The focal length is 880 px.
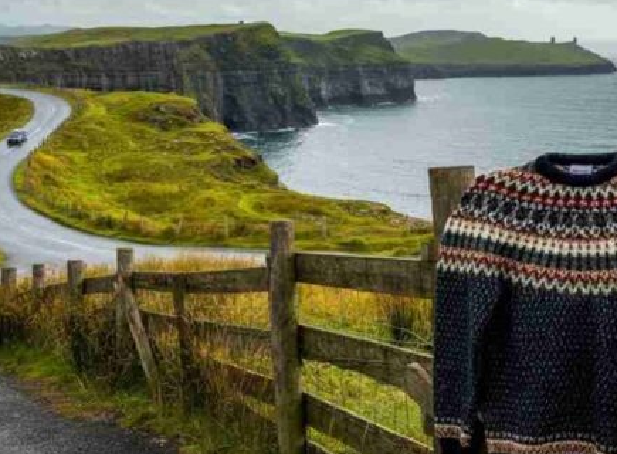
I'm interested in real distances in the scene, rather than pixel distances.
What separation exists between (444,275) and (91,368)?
7550 millimetres

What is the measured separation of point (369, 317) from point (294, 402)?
7.10 metres

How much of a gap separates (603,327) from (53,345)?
10341mm

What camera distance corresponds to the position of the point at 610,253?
13.3 feet

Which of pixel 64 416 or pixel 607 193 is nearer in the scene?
pixel 607 193

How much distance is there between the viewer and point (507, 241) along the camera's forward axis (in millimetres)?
4346

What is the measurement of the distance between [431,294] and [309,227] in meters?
38.3

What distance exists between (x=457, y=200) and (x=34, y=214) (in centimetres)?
4398

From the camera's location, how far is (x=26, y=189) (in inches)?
2053

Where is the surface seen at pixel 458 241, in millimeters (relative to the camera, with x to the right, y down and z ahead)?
(768, 75, 4497)

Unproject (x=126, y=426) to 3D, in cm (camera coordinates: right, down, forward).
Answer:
(-191, 209, 935)

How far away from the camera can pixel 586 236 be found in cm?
412

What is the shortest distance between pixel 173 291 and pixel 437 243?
181 inches

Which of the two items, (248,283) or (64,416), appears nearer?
(248,283)

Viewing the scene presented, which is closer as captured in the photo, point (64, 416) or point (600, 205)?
point (600, 205)

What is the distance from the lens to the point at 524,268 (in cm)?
430

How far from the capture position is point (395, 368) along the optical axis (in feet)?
19.9

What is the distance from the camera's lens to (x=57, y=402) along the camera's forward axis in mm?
10831

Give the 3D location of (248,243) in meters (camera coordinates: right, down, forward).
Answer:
(-2.64, 0.72, 38.99)

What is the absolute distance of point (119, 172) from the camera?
63.3 meters

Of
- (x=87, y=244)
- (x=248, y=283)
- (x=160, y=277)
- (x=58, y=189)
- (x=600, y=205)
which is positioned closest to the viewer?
(x=600, y=205)

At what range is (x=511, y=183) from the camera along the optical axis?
4.40 m

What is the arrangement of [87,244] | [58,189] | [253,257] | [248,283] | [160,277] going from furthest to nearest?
[58,189], [87,244], [253,257], [160,277], [248,283]
